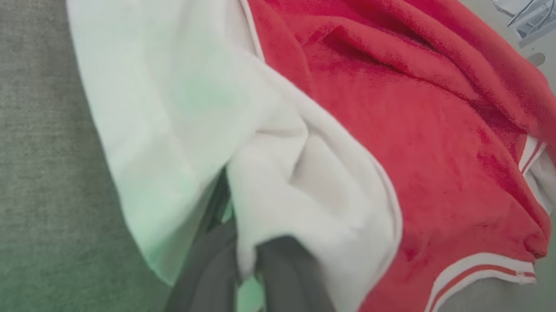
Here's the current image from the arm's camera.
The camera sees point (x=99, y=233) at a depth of 0.108 meters.
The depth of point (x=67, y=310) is 0.100 meters.
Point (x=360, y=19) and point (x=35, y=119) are 0.187 meters apart.
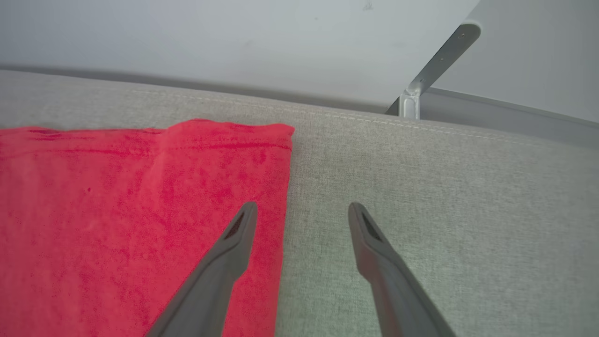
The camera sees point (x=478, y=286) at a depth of 0.154 meters.
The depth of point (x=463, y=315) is 0.150 meters.
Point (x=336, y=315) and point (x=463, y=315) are 0.086 meters apart.
